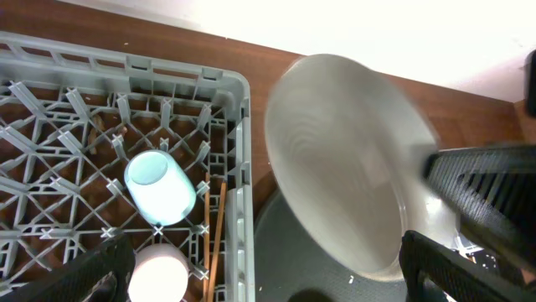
(1) What lateral correction lines the TCP up with the light blue cup (m)?
Solution: left by 0.120
(2) What's the forward offset of the light blue cup from the fingertips along the tool axis (m)? Digits only.
Solution: 0.183
